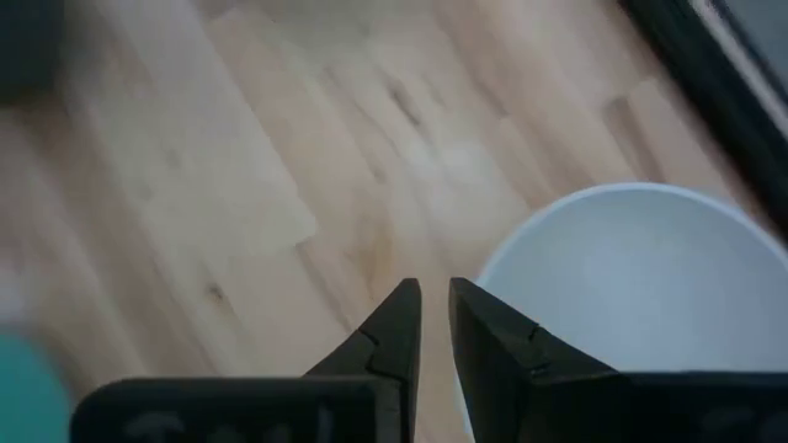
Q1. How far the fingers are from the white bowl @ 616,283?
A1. ~0.140 m

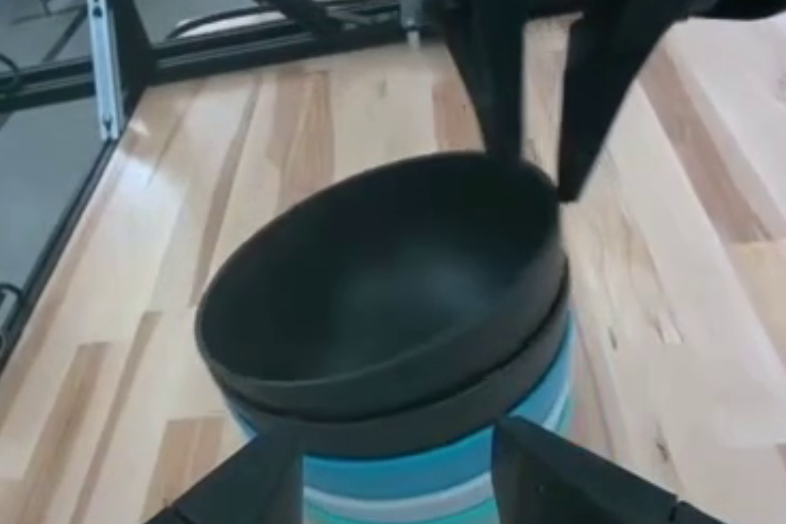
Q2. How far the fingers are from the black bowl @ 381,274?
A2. ~0.209 m

